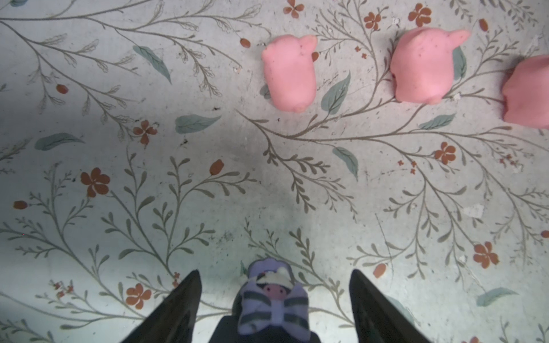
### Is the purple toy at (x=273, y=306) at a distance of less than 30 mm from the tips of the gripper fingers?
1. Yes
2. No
1

